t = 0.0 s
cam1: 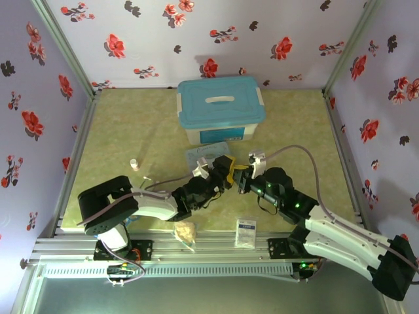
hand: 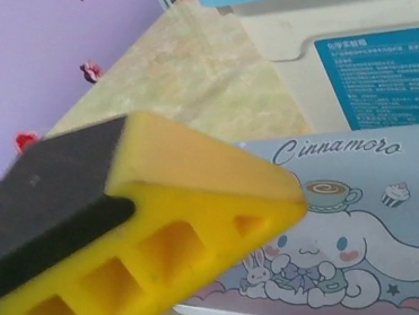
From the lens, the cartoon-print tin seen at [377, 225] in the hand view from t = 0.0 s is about 0.225 m away.
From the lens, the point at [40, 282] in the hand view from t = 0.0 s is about 0.066 m away.
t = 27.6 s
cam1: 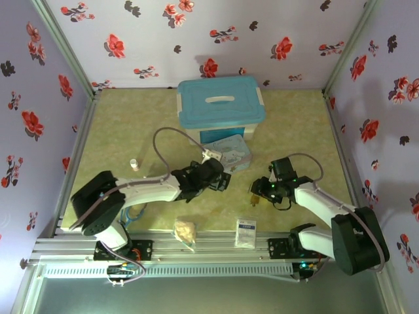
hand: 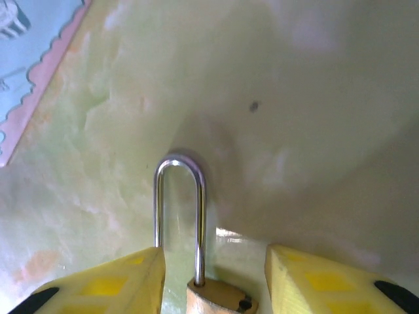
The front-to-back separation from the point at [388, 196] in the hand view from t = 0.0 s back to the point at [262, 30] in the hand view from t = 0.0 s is 0.069 m.
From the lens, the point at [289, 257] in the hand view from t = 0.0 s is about 0.239 m away.
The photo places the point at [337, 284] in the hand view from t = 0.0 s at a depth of 0.214 m.
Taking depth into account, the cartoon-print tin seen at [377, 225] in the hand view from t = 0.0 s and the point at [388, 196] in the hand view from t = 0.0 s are 0.019 m apart.
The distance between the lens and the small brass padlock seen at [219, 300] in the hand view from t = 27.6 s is 0.100 m.
